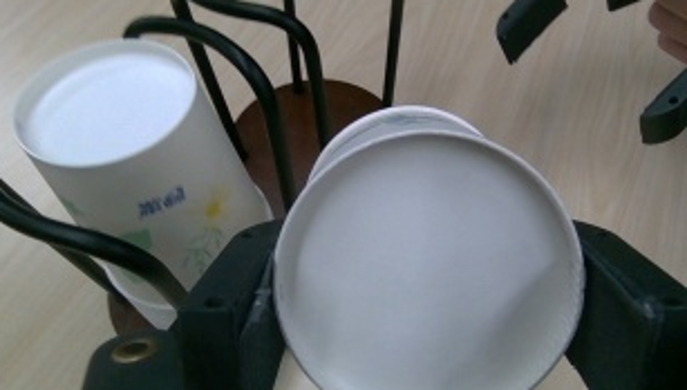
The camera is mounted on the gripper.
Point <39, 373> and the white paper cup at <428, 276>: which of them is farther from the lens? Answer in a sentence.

Of point <39, 373> and the white paper cup at <428, 276>, the one sitting further away is point <39, 373>.

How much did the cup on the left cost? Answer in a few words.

Can't tell from the photo.

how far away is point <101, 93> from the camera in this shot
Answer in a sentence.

Looking through the camera, point <101, 93> is about 15.8 cm away.

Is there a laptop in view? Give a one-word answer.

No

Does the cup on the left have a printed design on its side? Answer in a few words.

Yes, it does.

